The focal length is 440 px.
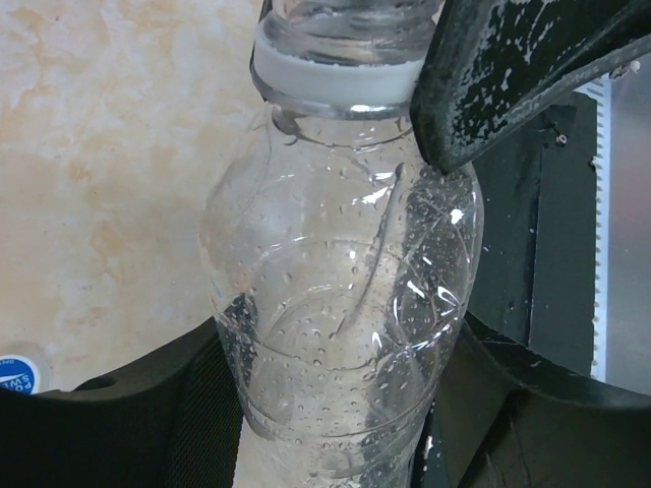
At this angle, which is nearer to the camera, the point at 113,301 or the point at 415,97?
the point at 415,97

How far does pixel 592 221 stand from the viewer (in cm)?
33.9

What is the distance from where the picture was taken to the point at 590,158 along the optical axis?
357mm

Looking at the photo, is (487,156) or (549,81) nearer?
(549,81)

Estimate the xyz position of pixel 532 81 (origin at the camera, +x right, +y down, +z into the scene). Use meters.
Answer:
(0.033, -0.026, 0.068)

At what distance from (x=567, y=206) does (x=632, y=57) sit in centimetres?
29.8

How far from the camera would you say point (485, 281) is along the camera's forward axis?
12.12 inches

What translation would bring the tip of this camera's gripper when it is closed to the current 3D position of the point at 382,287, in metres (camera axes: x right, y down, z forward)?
(0.005, -0.011, -0.067)

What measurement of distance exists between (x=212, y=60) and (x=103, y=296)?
0.176 meters

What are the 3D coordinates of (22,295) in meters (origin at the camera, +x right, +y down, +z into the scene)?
(-0.166, 0.028, 0.245)

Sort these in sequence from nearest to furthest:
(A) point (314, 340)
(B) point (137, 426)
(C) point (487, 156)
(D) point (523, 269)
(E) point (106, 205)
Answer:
(B) point (137, 426), (A) point (314, 340), (E) point (106, 205), (D) point (523, 269), (C) point (487, 156)

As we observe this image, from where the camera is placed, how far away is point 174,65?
0.304m

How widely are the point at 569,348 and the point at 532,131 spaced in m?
0.174

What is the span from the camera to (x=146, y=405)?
63mm

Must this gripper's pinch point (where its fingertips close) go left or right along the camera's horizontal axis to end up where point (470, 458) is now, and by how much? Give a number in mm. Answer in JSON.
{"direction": "right", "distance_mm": 27}

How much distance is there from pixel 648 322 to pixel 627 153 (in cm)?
14.9

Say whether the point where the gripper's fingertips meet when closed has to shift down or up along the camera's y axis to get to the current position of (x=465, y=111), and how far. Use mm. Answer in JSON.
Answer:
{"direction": "up", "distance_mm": 39}

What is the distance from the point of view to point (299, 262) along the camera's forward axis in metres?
0.082

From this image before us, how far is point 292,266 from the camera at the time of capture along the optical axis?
83 millimetres

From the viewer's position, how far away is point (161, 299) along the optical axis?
0.853 ft

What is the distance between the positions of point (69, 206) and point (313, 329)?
0.236m

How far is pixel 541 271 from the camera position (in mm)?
316

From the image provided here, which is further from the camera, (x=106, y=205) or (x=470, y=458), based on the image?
(x=106, y=205)

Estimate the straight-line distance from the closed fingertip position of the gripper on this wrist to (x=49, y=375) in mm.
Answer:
183

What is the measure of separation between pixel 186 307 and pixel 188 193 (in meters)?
0.072

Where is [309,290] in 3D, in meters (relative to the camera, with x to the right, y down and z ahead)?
(-0.003, 0.009, 0.082)

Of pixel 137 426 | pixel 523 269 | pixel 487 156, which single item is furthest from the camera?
pixel 487 156
